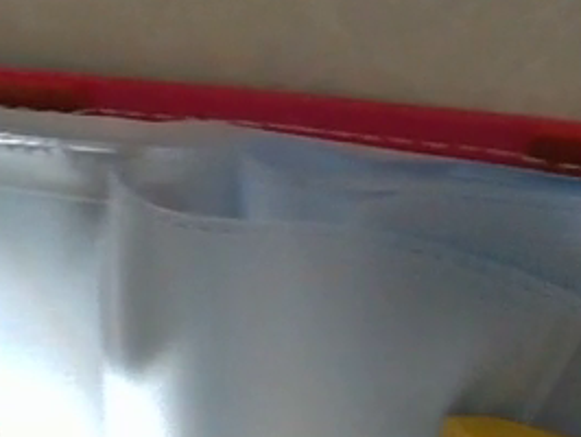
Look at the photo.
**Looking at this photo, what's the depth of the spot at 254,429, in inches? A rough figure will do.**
4 inches

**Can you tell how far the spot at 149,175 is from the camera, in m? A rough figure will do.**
0.09 meters

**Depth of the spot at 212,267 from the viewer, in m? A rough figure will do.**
0.09 meters

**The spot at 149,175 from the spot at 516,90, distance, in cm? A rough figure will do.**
4 centimeters

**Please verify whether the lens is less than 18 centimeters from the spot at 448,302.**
yep

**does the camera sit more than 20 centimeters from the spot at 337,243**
nope

